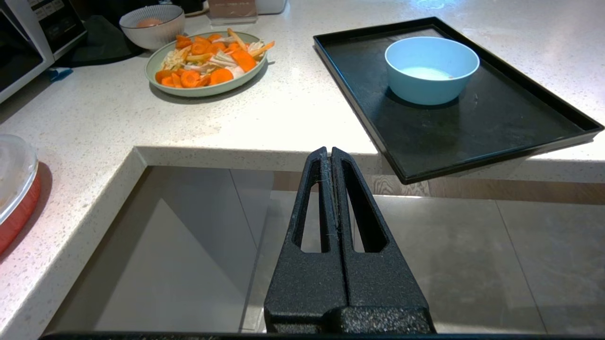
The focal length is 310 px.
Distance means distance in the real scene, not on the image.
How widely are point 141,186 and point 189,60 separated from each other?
9.08 inches

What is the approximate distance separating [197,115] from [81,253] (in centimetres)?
22.0

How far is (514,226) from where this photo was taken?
1.201 meters

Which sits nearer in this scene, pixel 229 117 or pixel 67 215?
pixel 67 215

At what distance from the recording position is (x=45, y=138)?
1.394ft

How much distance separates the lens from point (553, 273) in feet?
3.512

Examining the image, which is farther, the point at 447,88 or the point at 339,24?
the point at 339,24

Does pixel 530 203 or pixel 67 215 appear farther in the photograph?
pixel 530 203

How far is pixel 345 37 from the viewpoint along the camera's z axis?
0.562 m

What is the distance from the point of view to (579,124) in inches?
14.52

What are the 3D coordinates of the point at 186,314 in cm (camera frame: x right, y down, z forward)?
(-22.2, 27.1, 59.9)

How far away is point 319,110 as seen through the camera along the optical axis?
1.407 ft

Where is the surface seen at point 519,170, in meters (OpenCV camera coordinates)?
(0.261, -0.006, 0.365)

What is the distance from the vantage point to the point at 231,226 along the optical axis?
0.817 metres

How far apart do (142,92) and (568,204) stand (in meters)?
1.578

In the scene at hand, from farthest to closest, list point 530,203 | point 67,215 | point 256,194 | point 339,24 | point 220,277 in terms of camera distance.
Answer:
point 530,203 > point 256,194 > point 220,277 > point 339,24 > point 67,215

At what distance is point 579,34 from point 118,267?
843 mm

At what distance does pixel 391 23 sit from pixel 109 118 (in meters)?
0.543

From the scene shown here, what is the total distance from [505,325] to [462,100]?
907 mm

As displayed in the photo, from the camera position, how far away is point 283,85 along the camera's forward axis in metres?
0.479

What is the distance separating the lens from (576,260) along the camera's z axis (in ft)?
3.602

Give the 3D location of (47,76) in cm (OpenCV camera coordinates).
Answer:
(-44.9, -17.5, 54.3)

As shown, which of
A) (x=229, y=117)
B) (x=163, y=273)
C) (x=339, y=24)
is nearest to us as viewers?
(x=229, y=117)
